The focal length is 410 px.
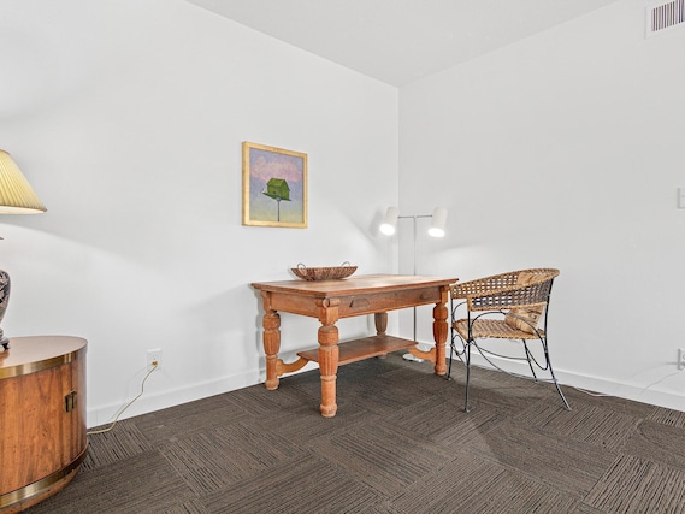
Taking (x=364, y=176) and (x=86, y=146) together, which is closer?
(x=86, y=146)

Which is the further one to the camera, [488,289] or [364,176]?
[364,176]

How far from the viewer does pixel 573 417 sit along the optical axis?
7.30ft

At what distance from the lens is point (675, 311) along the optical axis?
2299 mm

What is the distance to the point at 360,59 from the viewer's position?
3.30m

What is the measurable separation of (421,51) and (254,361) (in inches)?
105

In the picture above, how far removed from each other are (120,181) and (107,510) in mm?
1604

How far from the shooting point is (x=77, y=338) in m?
1.90

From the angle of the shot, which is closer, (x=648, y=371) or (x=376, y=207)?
(x=648, y=371)

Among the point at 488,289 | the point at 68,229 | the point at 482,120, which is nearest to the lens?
the point at 68,229

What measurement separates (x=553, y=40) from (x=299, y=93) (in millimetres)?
1842

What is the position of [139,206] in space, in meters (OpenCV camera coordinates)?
(-1.16, -0.29, 2.37)

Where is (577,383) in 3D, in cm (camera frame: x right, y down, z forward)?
(157, 85, 268)

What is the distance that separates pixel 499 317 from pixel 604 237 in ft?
3.30

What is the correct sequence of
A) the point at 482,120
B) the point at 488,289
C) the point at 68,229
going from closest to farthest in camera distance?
the point at 68,229 < the point at 488,289 < the point at 482,120

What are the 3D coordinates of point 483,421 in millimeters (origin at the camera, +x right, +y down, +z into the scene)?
(767, 896, 2193)

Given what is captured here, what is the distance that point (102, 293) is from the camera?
2251mm

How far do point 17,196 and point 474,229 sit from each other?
2854 mm

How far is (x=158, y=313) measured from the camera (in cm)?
244

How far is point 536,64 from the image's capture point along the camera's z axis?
9.53 ft

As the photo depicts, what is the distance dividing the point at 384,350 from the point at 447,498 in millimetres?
1327

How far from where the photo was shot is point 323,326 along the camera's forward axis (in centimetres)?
233

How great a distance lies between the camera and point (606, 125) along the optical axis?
2552 millimetres
